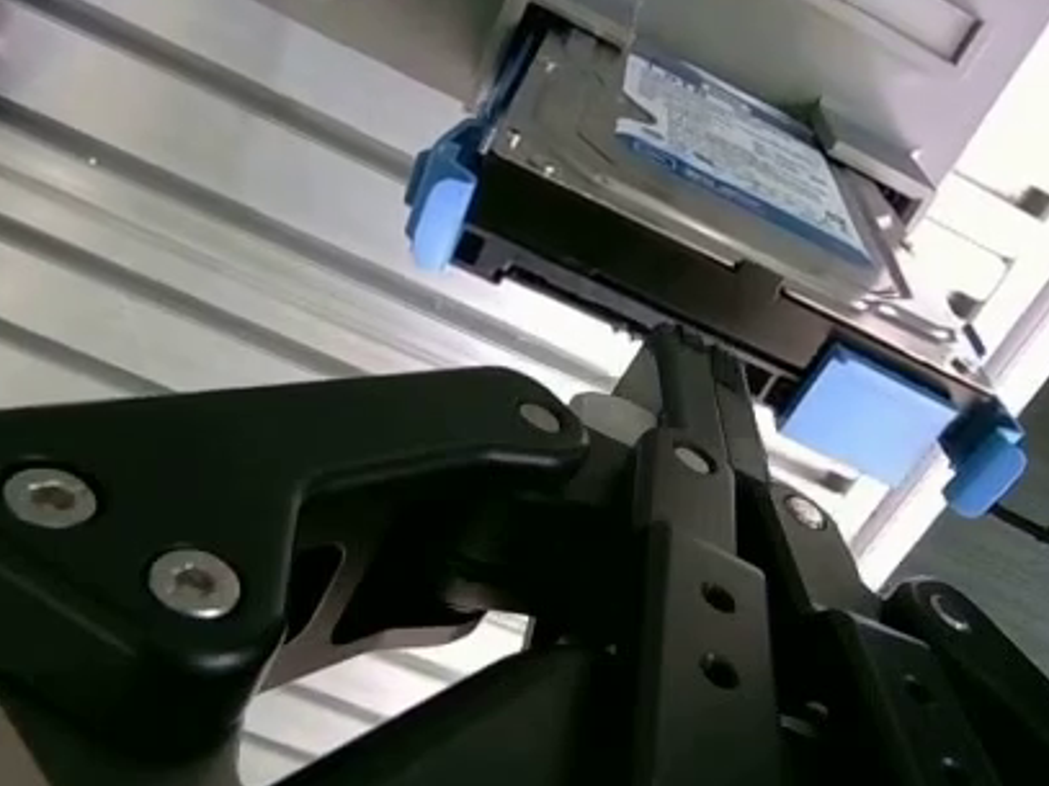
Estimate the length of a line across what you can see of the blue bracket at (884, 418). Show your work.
Actual size ≈ 4.2 cm
Edge pixels: (803, 384), (1019, 475)
Apparent size = √((1019 - 803)² + (475 - 384)²) = 234 px
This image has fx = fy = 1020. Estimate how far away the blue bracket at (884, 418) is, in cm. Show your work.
Depth = focal length · actual size / apparent size = 1020 · 4.2 / 234 = 18.3 cm
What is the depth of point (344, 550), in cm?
9.6
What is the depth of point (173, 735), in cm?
7.2
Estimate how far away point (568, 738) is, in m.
0.080
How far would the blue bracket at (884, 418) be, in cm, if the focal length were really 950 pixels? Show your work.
Depth = focal length · actual size / apparent size = 950 · 4.2 / 234 = 17.1 cm
